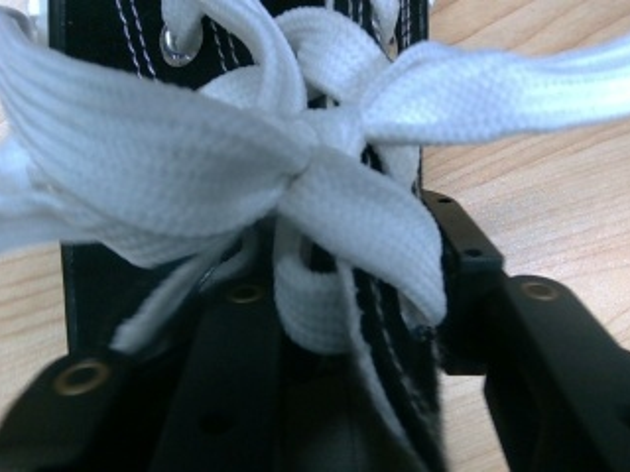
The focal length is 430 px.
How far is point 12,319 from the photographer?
0.11 metres

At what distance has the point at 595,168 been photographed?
0.439 feet

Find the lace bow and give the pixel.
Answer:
(312,156)

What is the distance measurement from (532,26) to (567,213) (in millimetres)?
60

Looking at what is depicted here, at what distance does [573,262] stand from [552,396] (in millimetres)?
95

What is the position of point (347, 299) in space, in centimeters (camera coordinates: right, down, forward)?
(0.6, 1.1, 7.3)

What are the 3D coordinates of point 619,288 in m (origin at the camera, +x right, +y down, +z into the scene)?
(0.100, 0.017, 0.135)

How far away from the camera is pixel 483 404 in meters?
0.13

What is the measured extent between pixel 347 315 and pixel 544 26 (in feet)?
0.40

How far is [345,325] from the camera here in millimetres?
72

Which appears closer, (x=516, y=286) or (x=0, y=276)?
(x=516, y=286)

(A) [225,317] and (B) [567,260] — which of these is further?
(B) [567,260]

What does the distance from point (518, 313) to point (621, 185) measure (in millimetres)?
99

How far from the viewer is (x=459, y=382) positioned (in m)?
0.13

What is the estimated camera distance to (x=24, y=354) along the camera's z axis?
0.11m

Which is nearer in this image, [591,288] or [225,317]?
[225,317]

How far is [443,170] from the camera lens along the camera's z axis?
128 millimetres

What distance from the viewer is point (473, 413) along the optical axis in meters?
0.13
